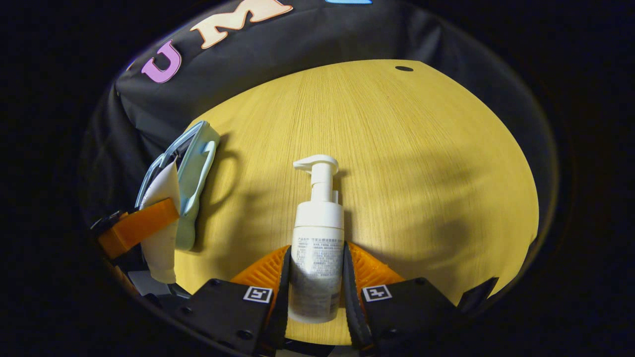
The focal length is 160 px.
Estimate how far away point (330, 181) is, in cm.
15.1
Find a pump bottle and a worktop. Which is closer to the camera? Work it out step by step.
Pump bottle: pixel (316, 248), depth: about 11.4 cm
Worktop: pixel (406, 148), depth: about 18.7 cm
Compare the depths: 11.4 < 18.7
Closer: pump bottle
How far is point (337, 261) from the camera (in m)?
0.114
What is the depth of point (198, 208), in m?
0.238
